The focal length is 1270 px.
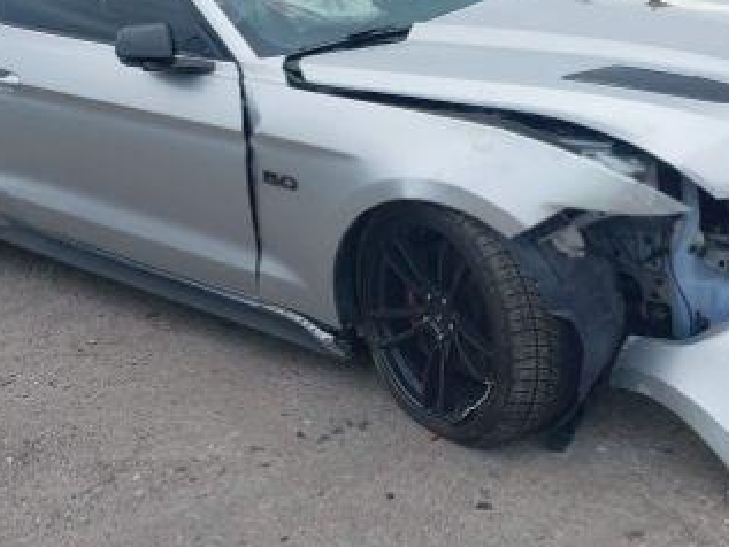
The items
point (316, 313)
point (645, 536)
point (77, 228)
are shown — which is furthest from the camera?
point (77, 228)

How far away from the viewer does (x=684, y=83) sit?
3.43 metres

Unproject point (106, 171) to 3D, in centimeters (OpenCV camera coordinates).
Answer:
(-89, -36, 441)

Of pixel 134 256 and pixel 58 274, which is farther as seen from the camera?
pixel 58 274

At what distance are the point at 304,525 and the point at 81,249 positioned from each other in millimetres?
1832

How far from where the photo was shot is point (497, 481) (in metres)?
3.48

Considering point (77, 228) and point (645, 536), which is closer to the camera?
point (645, 536)

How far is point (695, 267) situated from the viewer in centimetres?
336

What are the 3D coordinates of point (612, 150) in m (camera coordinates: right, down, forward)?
(0.66, -0.33, 3.32)

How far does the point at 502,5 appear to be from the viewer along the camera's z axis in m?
4.33

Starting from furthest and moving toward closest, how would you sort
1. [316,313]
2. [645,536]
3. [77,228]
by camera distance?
[77,228]
[316,313]
[645,536]

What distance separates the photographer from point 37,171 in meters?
4.74

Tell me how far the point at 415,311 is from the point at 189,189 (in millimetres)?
961

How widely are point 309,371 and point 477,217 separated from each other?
44.8 inches

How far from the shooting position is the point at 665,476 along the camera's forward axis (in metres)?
3.42

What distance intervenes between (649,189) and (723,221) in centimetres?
31

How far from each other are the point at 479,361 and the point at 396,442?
41cm

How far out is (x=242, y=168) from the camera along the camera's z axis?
3.92 meters

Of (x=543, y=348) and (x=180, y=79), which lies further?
(x=180, y=79)

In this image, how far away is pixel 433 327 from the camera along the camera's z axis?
3592 mm

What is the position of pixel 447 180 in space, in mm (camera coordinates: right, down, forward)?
(220, -247, 3351)

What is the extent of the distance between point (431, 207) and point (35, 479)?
1388 mm

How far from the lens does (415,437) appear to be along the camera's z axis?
376 cm
